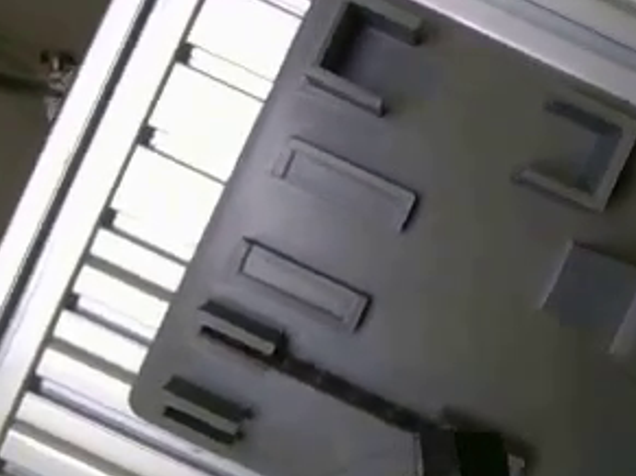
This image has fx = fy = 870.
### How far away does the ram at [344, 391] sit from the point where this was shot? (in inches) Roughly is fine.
14

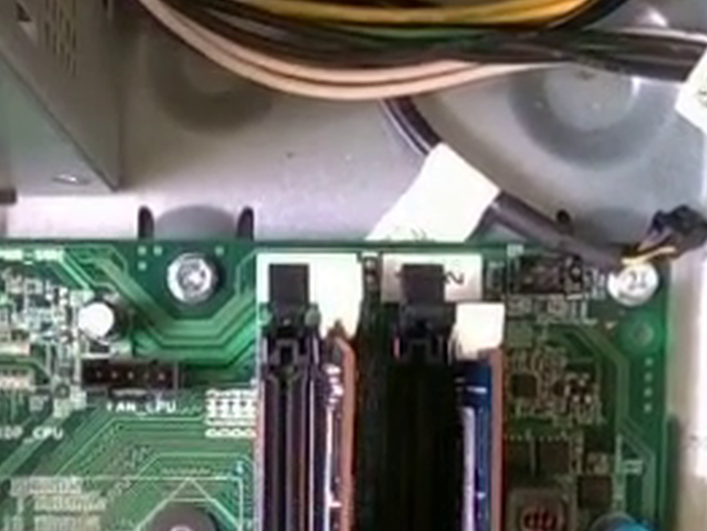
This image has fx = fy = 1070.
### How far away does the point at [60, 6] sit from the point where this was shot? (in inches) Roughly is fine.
5

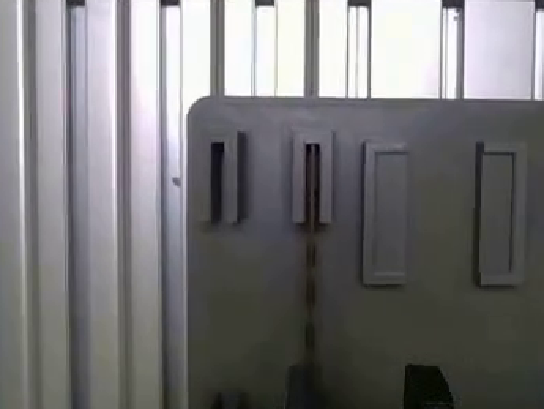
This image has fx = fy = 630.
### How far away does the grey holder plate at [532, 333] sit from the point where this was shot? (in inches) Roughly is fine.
10

